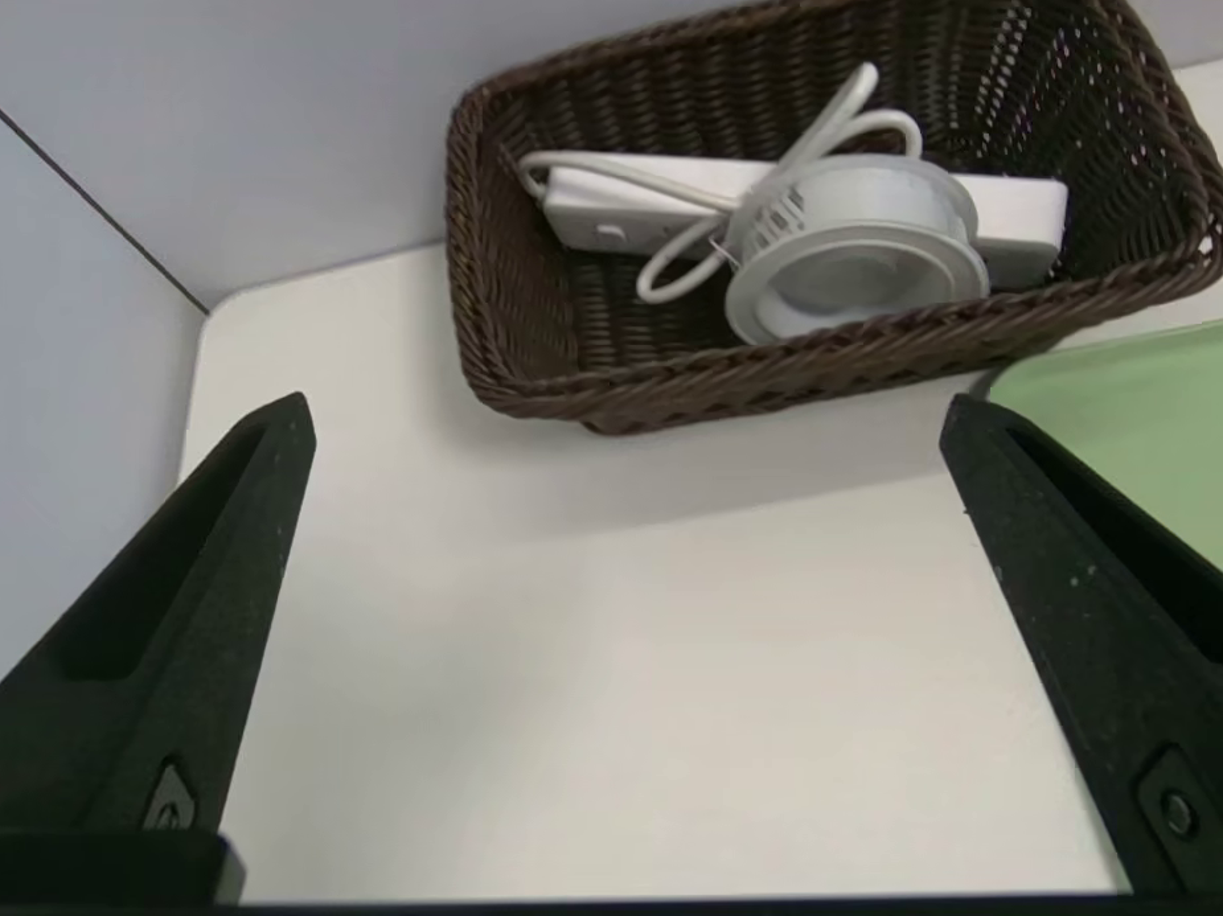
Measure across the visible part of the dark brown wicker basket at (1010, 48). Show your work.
True size ≈ 29.8 cm
Edges: (449, 268), (1191, 116)
Apparent size = √((1191 - 449)² + (268 - 116)²) = 757 px
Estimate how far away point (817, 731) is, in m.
0.355
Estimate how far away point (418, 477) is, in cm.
46.8
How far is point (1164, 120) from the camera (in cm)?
32.0
